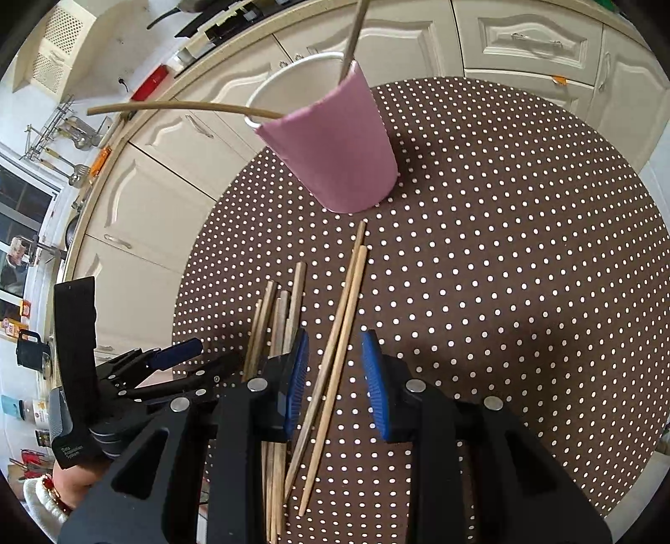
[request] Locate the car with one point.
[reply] I don't see the car anywhere in the frame.
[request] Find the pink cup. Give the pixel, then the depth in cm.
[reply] (335, 155), 14.5 cm
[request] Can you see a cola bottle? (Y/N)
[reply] N
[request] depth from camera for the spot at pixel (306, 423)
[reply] 16.7 cm, roughly.
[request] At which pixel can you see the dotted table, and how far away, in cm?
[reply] (524, 272), 14.0 cm
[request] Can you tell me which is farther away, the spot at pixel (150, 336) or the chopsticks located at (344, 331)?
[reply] The spot at pixel (150, 336) is the farther one.
